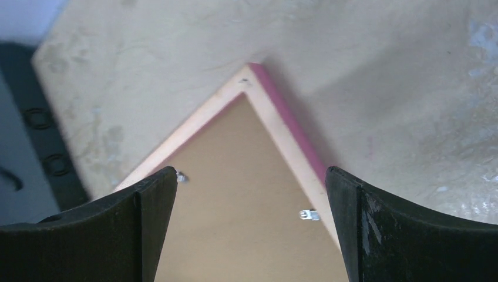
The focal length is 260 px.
How far laterally do the gripper fingers have to travel to be aligned with the brown backing board at pixel x=241, y=238? 0.4 in left.
